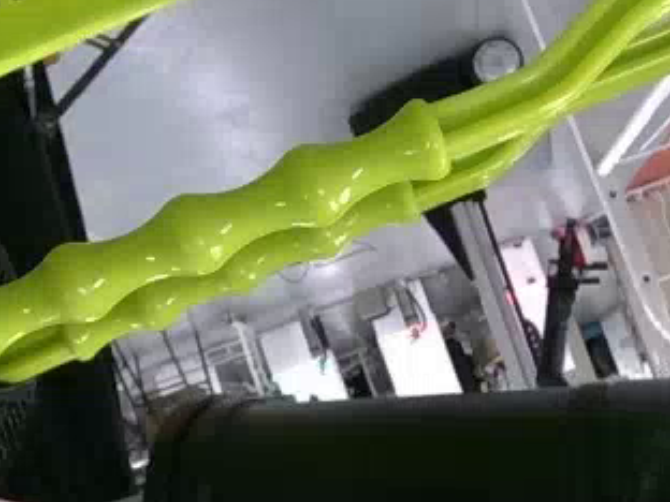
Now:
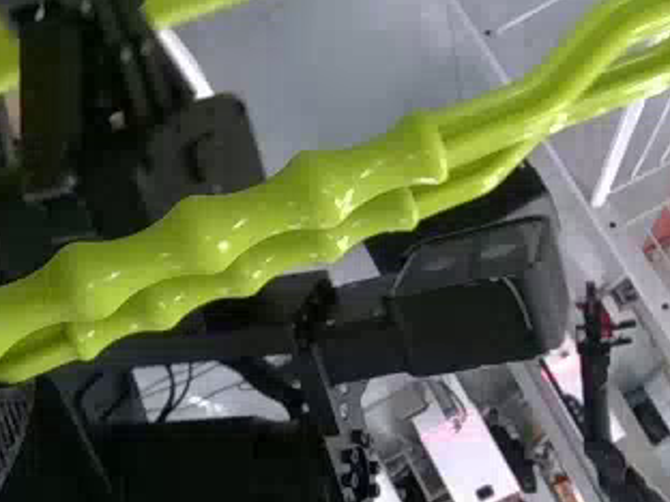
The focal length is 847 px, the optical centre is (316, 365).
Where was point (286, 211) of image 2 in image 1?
moved
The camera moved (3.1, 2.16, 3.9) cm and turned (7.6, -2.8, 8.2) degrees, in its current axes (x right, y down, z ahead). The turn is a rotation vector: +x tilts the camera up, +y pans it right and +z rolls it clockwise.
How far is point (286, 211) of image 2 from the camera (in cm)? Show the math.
Same point in image 1: it moved, so can't triangulate
Depth ≈ 14.7 cm
